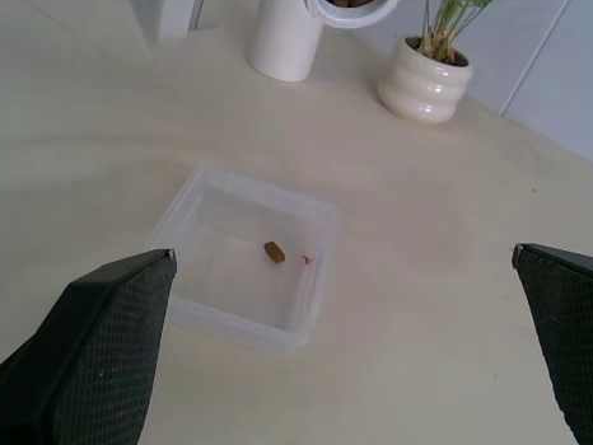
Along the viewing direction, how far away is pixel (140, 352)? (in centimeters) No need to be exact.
8 centimeters

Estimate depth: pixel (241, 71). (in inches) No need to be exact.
22 inches

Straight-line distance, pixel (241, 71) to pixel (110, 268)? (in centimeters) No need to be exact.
52 centimeters

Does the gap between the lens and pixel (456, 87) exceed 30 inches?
nope

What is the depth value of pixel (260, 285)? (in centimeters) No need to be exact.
33 centimeters

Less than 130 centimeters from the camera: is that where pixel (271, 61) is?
yep

